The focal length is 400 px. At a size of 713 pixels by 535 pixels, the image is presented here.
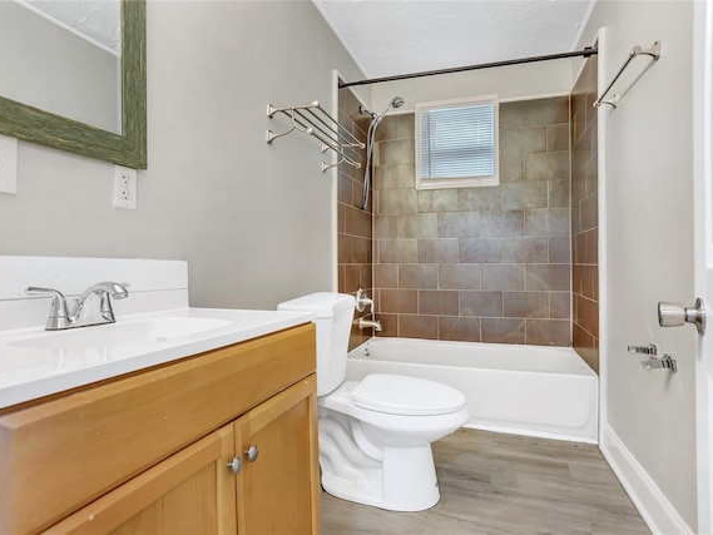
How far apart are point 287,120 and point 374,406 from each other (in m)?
1.37

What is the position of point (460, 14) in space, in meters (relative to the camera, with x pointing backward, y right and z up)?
(-2.31, 0.61, 1.47)

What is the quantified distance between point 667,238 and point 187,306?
1.65 metres

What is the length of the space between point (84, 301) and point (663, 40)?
1971 mm

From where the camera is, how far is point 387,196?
327 centimetres

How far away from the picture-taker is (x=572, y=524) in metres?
1.50

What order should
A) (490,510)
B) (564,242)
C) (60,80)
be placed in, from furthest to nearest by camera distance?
(564,242)
(490,510)
(60,80)

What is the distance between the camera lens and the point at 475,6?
7.34ft

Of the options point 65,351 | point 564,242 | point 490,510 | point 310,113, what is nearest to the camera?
point 65,351

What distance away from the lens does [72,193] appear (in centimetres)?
103

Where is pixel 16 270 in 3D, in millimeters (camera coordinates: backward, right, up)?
(-887, -733, -5)

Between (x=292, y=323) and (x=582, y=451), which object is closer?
(x=292, y=323)

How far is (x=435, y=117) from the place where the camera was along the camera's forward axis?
315 centimetres

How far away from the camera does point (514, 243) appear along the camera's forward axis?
297cm

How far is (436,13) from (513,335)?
2.20 meters

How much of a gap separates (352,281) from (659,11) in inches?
81.2

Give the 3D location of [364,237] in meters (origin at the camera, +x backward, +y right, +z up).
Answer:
(-3.10, 0.06, 0.23)

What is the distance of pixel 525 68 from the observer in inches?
116

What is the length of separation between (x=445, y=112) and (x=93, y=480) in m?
3.17

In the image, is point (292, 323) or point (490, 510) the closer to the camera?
point (292, 323)

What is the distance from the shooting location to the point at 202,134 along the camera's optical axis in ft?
4.67

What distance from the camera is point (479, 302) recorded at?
10.0 feet

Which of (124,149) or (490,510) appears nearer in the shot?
(124,149)
